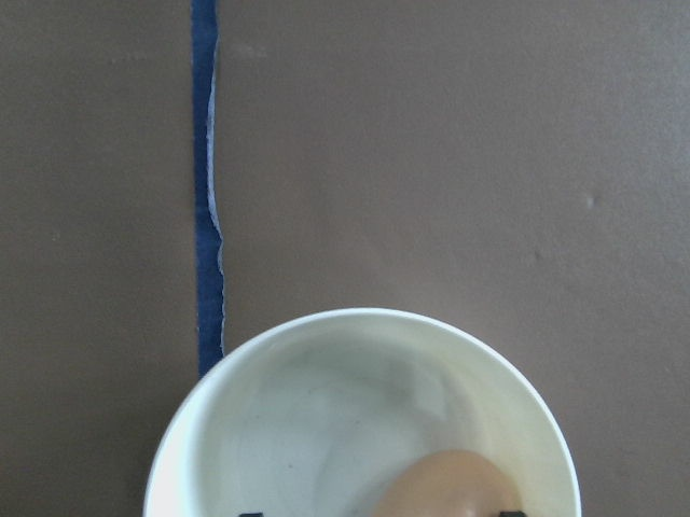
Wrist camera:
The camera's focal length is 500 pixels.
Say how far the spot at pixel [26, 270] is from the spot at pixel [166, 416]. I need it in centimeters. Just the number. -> 7.2
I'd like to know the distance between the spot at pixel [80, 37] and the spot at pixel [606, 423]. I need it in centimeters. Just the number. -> 23.7
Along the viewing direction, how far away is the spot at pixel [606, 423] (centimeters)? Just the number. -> 18.4
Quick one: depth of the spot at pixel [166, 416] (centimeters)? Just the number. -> 18.3
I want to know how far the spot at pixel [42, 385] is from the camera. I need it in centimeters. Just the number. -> 18.0
